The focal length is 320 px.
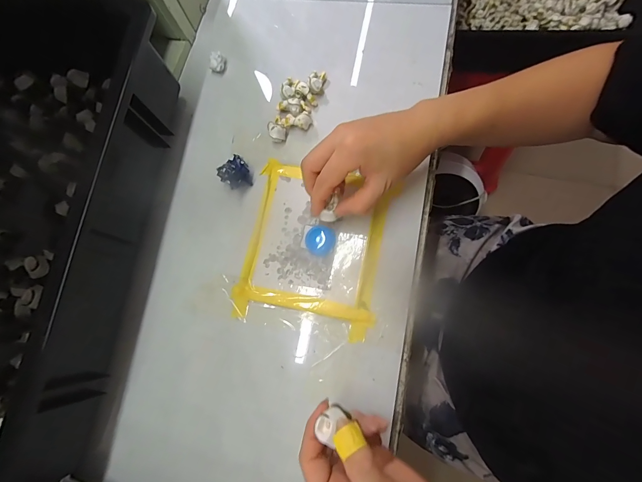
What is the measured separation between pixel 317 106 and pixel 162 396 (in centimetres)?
34.7

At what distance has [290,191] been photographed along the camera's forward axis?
13.61 inches

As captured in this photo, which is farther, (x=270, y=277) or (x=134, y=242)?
(x=134, y=242)

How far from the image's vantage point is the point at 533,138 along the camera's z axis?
12.83 inches

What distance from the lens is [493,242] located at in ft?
1.42

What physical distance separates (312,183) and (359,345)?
0.512 feet

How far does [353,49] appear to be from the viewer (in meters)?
0.38

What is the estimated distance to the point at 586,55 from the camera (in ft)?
0.98

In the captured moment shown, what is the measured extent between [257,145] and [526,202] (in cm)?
96.7

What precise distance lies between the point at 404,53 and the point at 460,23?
1.066 ft

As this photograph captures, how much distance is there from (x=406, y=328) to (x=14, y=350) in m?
0.38

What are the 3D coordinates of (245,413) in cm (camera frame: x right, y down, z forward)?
(-7.0, 16.1, 30.1)

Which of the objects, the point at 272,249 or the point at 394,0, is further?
the point at 394,0

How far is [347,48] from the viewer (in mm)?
382

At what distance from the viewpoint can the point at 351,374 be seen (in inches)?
11.69

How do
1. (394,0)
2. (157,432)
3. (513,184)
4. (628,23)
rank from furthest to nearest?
(513,184), (628,23), (394,0), (157,432)

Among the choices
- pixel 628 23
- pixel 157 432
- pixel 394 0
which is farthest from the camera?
pixel 628 23

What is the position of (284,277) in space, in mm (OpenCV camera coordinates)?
(-36, 37, 325)

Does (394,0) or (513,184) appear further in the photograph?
(513,184)

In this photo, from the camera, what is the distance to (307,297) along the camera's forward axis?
317mm

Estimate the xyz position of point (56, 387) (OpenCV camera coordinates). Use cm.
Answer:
(-21.4, 11.8, 26.1)

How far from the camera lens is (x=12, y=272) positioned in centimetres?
33.0

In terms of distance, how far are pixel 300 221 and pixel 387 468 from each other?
225 millimetres
